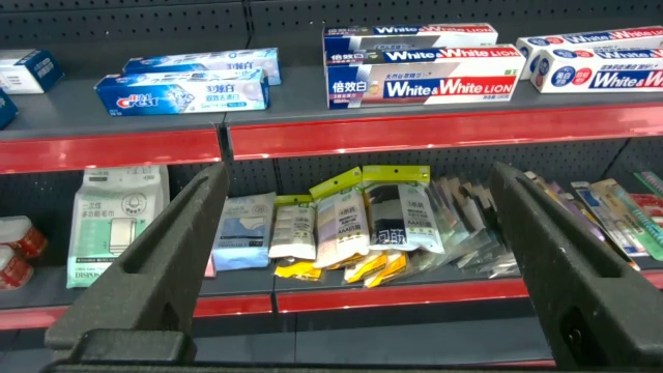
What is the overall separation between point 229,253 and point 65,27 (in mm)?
508

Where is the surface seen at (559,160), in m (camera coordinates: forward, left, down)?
(0.893, -0.599, -0.064)

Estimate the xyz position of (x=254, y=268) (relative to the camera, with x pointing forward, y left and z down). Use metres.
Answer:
(0.742, 0.167, 0.183)

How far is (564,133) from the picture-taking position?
1.388 ft

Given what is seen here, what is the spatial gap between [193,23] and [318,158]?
37.6cm

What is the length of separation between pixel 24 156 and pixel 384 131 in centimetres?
43.2

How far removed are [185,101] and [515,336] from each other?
110.8 cm

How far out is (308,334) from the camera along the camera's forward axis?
1.029 metres

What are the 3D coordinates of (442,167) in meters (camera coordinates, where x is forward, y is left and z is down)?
(0.869, -0.284, -0.044)

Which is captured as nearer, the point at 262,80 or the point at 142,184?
the point at 262,80

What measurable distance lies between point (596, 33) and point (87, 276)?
3.208 ft

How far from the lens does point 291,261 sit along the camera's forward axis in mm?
744

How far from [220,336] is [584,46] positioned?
107.6 centimetres

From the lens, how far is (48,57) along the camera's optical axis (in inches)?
19.38

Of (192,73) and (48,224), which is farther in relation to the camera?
(48,224)

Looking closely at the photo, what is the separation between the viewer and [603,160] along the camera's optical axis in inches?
35.71

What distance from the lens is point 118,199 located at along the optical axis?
73.1cm

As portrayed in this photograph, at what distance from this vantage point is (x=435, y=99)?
0.412 metres

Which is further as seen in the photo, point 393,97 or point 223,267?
point 223,267

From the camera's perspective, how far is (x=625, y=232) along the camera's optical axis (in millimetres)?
822

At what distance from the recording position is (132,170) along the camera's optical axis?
0.761 metres
